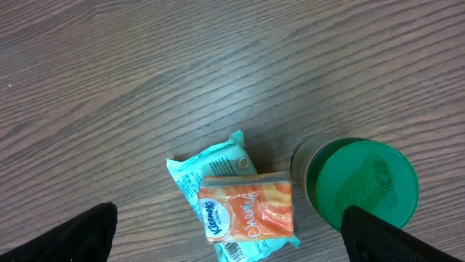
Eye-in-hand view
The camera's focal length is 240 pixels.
Which side of the orange packet at pixel (244, 202), left or right, should a spoon go if it must sit between the orange packet at pixel (244, 202) and the green cap at pixel (367, 177) in the picture? Right
If I drag the green cap at pixel (367, 177) straight toward the pale teal packet at pixel (223, 160), which way does it move in the image, left or right? Left
